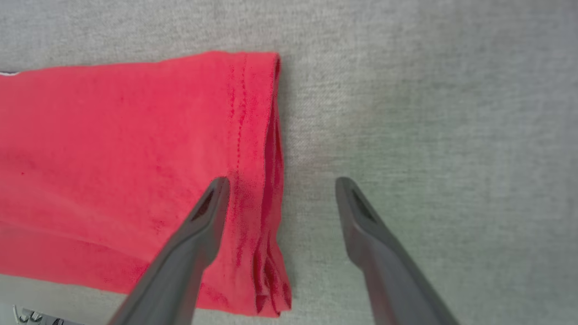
From the viewpoint of this shot, is the red shirt at (x=92, y=167) under 5.4 centimeters away? True or false? Answer: False
Are the camera and pixel (x=30, y=130) separated by more than 34 centimeters? True or false? Answer: False
Relative to pixel (x=73, y=31), how far back does pixel (x=41, y=291) sit? Round it. Tell me briefly. Answer: Around 5 centimeters, I think.
What is the Euclidean distance between the red shirt at (x=92, y=167) and pixel (x=73, y=196)? Round it. Tell me briefly. Answer: roughly 2 centimeters
farther from camera: pixel (x=79, y=224) or pixel (x=527, y=141)? Tell me briefly. Answer: Looks like pixel (x=79, y=224).
distance from camera to pixel (x=181, y=66)? Round it. Tell me briefly. Answer: 12 centimeters.
